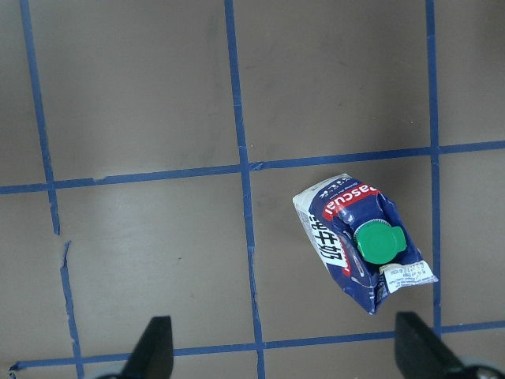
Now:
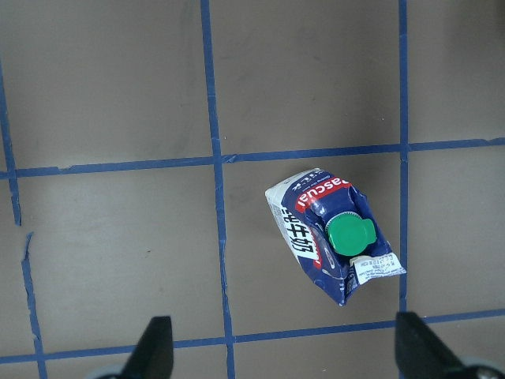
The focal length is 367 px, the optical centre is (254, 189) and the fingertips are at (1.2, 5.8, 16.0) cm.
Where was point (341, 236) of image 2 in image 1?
[370, 244]
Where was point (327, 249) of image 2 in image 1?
[356, 256]
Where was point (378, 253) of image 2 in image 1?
[408, 260]
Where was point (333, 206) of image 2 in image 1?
[361, 213]
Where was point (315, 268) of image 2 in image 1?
[344, 275]
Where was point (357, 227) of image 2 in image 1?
[386, 235]
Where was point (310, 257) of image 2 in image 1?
[339, 264]
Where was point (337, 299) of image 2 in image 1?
[367, 308]
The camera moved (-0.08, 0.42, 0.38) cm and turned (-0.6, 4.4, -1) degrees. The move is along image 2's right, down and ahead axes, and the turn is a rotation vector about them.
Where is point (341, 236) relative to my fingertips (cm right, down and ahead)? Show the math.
Same point in image 1: (370, 244)
Lens distortion: small
With the camera's turn undone = (370, 244) rotated by (0.6, -4.4, 1) degrees = (339, 241)
Parallax in y = 241 - 236 = 5 px, too small to triangulate
Depth by eye ≈ 28.0 cm
Right of the camera = (x - centre x) * depth / focal length = (341 - 254) * 28.0 / 367 = 6.6 cm
Down from the camera = (y - centre y) * depth / focal length = (236 - 189) * 28.0 / 367 = 3.6 cm
From the fingertips = (right, down, depth) - fingertips = (6.6, 3.6, 28.0) - (1.2, 5.8, 16.0) = (5.4, -2.2, 12.0) cm
Between the fingers? no
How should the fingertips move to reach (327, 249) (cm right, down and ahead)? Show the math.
Same point in image 1: (356, 256)
Lens distortion: small
With the camera's turn undone = (356, 256) rotated by (0.6, -4.4, 1) degrees = (325, 252)
Parallax in y = 252 - 249 = 3 px, too small to triangulate
Depth by eye ≈ 28.6 cm
Right of the camera = (x - centre x) * depth / focal length = (327 - 254) * 28.6 / 367 = 5.7 cm
Down from the camera = (y - centre y) * depth / focal length = (249 - 189) * 28.6 / 367 = 4.7 cm
From the fingertips = (right, down, depth) - fingertips = (5.7, 4.7, 28.6) - (1.2, 5.8, 16.0) = (4.5, -1.1, 12.6) cm
Between the fingers? no
